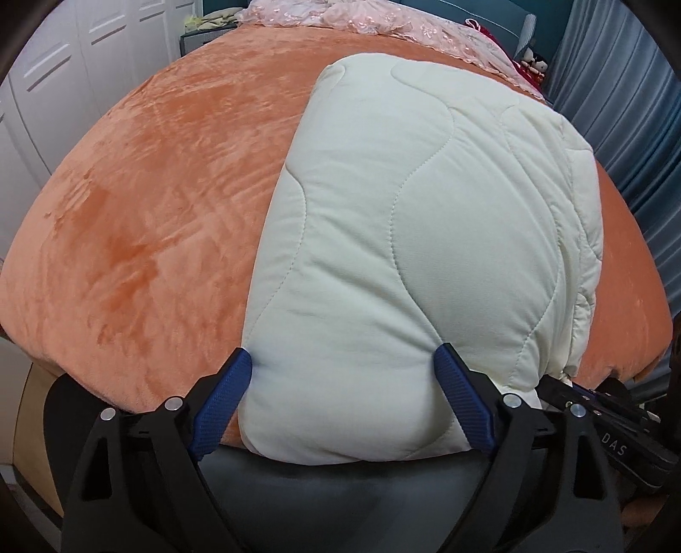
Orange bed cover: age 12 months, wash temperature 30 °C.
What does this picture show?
A gripper is positioned at the edge of a bed where a white quilted item lies on an orange cover.
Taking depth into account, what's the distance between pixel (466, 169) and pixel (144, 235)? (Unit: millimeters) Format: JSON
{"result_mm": 272}
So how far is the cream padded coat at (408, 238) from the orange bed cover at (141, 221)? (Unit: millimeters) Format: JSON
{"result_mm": 255}
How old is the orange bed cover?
The orange bed cover is 12 months old.
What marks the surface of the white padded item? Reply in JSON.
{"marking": "wavy stitched quilting lines"}
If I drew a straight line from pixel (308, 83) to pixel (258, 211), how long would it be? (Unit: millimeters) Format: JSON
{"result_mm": 358}
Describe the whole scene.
A folded white quilted item lies on a bed with a plush orange cover, with black gripper fingers with blue pads at the near edge. Pink lacy fabric lies at the far end of the bed. White panelled doors are on the left and blue-grey curtains hang on the right.
